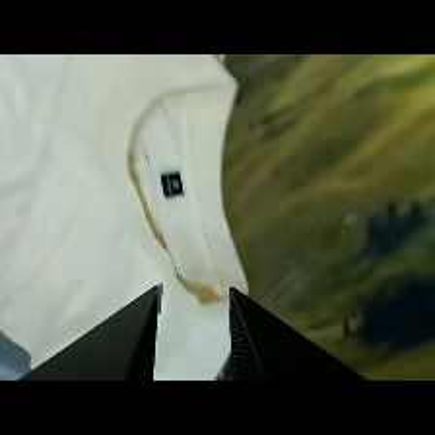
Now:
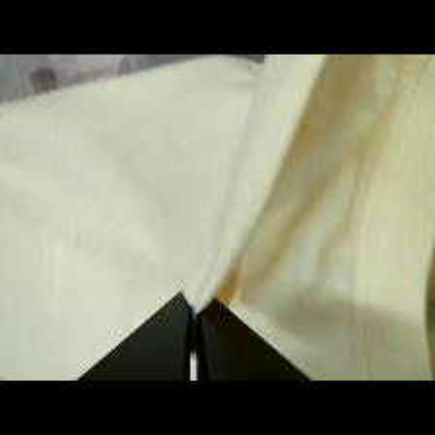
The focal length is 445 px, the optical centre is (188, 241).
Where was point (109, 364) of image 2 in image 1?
on the gripper
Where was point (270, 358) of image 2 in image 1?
on the gripper
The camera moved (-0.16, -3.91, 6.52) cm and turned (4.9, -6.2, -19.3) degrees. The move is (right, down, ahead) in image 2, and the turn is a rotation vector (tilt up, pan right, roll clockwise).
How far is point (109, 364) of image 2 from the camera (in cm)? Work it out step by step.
Match in image 1: it moves with the camera, so can't triangulate
Estimated depth ≈ 14.5 cm
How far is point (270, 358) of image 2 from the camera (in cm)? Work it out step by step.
Match in image 1: it moves with the camera, so can't triangulate
Estimated depth ≈ 15.1 cm
